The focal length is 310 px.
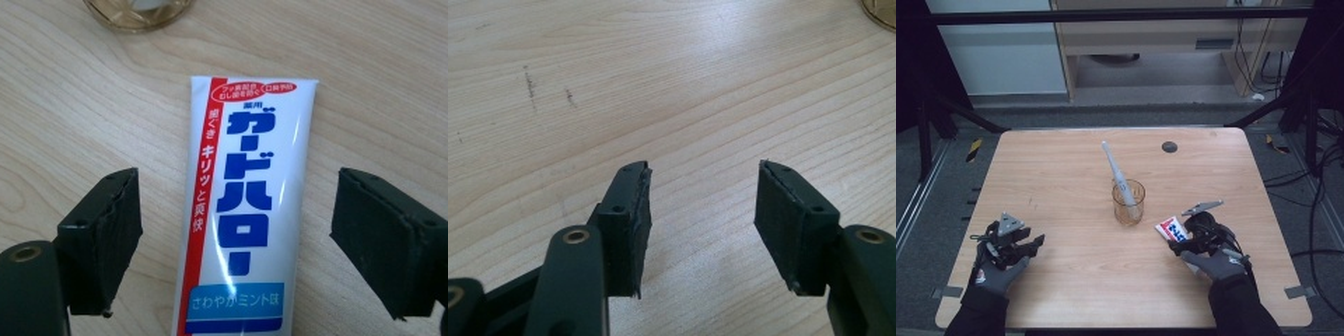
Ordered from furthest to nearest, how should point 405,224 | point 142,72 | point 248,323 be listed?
point 142,72
point 248,323
point 405,224

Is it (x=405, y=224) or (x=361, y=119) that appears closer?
(x=405, y=224)

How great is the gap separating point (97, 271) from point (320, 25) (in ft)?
0.538

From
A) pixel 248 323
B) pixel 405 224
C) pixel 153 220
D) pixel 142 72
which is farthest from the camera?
pixel 142 72

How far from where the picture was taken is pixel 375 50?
0.162 meters

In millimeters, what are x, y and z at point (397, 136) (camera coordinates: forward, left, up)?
(148, -83, 15)

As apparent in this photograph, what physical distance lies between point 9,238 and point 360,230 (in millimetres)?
149

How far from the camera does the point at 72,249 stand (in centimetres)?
6.4

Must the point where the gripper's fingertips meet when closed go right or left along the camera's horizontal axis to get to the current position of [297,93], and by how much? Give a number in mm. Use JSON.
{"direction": "right", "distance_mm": 29}

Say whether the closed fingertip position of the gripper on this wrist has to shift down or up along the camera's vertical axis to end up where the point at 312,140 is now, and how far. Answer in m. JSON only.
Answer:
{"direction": "up", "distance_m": 0.020}

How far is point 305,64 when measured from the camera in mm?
161

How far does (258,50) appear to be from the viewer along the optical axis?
164 millimetres

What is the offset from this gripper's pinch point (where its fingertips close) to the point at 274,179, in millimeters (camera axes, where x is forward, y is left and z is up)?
(2, -15, 2)

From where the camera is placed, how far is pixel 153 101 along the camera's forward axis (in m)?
0.158

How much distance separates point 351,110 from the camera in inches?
6.01

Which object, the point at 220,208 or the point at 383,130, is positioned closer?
the point at 220,208

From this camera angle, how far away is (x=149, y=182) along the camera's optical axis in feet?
0.474

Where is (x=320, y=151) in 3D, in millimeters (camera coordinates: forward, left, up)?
(147, -45, 8)

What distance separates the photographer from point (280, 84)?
0.140 metres

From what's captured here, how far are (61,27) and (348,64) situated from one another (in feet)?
0.535

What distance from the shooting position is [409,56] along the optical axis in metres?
0.160

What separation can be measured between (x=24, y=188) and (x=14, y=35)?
9.7 cm

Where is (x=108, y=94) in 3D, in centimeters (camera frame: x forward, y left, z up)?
(16.0, 6.2, 3.9)

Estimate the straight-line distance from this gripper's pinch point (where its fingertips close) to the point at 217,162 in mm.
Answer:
13

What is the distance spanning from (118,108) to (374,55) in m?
0.137

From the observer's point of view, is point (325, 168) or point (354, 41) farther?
point (354, 41)

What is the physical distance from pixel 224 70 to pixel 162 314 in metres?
0.122
